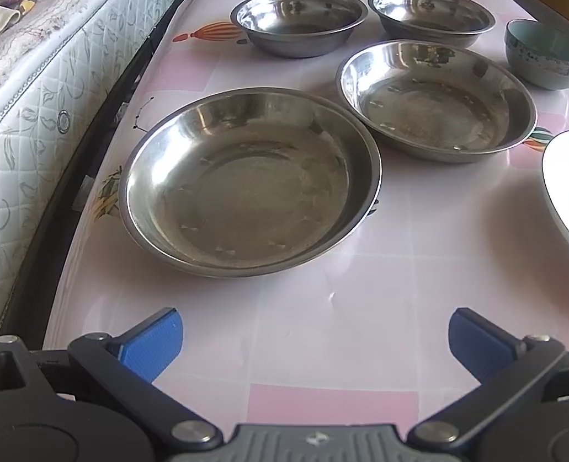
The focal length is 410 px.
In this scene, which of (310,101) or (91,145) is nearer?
(310,101)

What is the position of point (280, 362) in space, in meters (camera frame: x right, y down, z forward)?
(-0.003, 0.081, 0.244)

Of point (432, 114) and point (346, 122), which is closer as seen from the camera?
point (346, 122)

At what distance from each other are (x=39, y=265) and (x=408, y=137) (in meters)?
0.574

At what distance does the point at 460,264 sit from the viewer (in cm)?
27.6

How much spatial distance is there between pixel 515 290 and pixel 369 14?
44.1 cm

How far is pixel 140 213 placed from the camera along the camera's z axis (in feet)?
0.960

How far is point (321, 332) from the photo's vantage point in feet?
0.835

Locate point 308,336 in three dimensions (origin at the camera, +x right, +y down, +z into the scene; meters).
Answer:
(0.015, 0.066, 0.254)

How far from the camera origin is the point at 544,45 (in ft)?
1.357

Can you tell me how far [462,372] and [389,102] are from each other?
272 mm

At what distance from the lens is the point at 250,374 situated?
9.47 inches

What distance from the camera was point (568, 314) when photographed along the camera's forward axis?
241 millimetres

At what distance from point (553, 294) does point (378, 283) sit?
13.5 cm

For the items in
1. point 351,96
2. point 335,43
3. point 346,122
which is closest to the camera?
point 346,122

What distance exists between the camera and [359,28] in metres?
0.494

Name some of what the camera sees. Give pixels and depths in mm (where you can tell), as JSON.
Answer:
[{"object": "teal bowl", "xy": [548, 53]}, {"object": "white mattress", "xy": [9, 104], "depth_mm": 509}, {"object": "pink table", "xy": [367, 336], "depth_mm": 250}]

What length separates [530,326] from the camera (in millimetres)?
241
